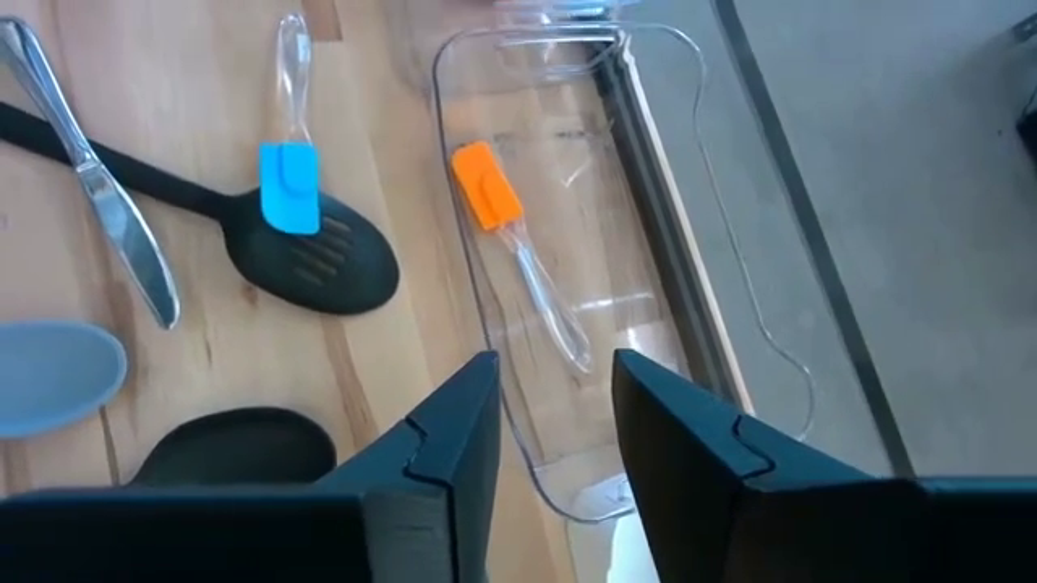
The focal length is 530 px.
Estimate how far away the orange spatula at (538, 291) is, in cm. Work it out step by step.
Actual size: about 17.3 cm
Opposite edges: (466, 147), (578, 370)
Apparent size = sqrt((578 - 466)^2 + (370 - 147)^2) = 250 px
Depth = focal length * actual size / apparent size = 530 * 17.3 / 250 = 36.7 cm
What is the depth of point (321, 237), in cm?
30.9
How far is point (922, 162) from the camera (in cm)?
181.0
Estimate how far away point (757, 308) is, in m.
1.477
